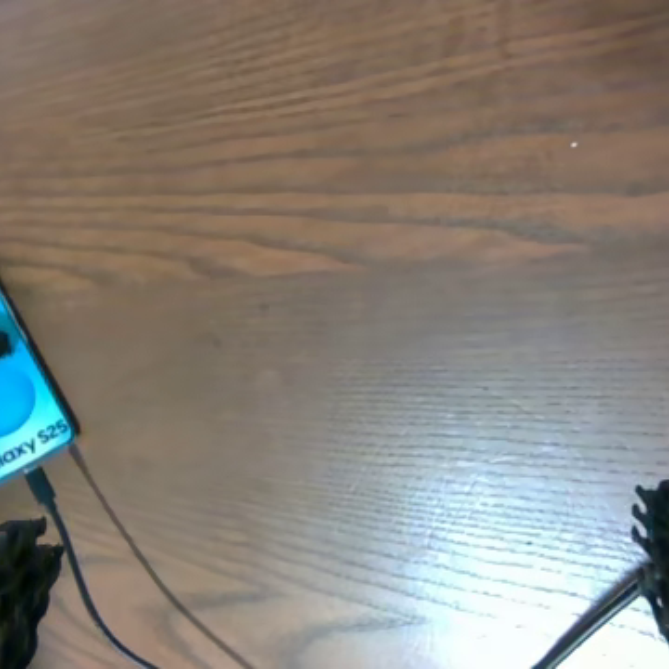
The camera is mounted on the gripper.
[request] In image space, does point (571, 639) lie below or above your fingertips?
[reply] Below
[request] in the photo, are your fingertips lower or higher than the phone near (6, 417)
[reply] Lower
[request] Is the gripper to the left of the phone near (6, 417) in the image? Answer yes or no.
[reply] No
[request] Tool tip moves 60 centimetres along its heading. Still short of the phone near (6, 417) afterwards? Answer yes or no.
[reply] No
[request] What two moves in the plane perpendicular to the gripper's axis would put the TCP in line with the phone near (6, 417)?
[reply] Left by 21.2 centimetres; down by 14.7 centimetres
